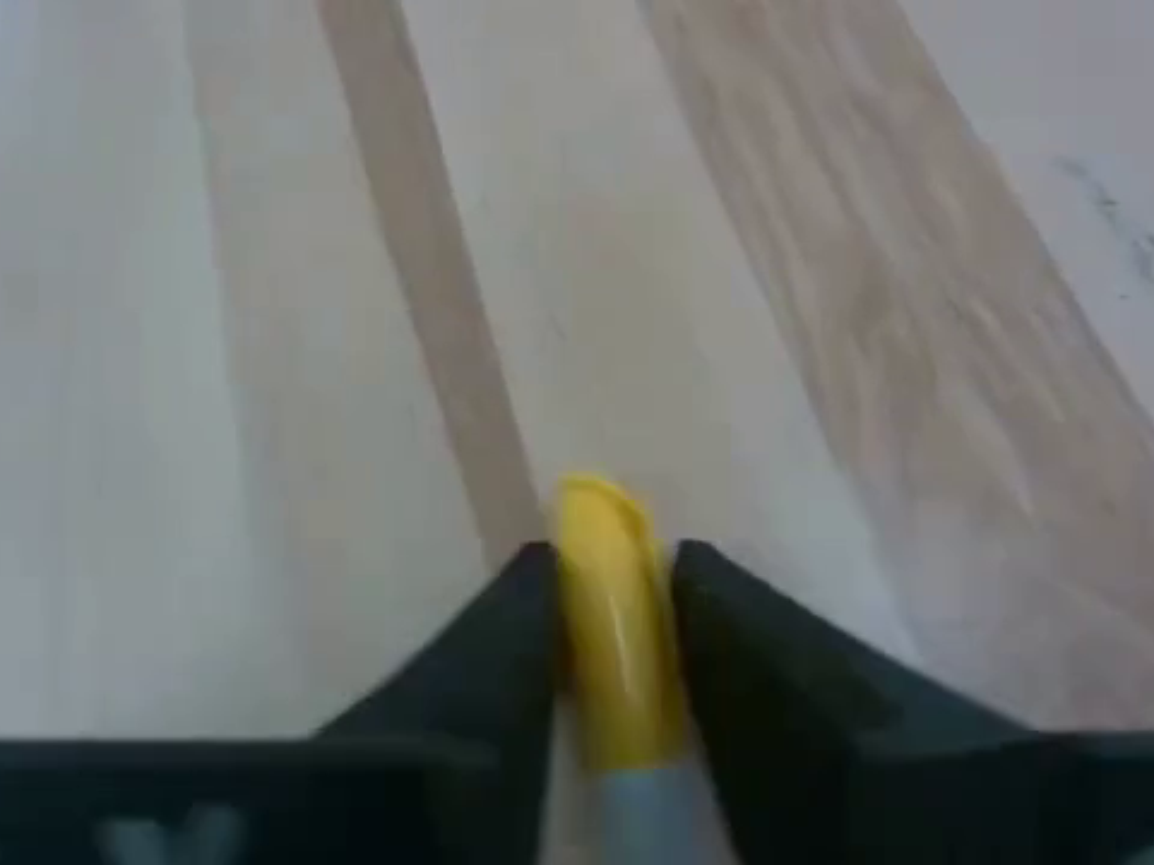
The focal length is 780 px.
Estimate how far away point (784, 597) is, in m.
0.086
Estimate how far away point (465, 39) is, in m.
0.119
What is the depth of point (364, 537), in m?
0.095
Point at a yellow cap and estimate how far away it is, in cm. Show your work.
Pixel: (611, 561)
Endpoints: (597, 480), (638, 767)
Span in the image = √((638 − 597)² + (767 − 480)²) = 290 px
Real span ≈ 3.3 cm
Depth = focal length × real span / span in the image = 780 × 3.3 / 290 = 8.9 cm
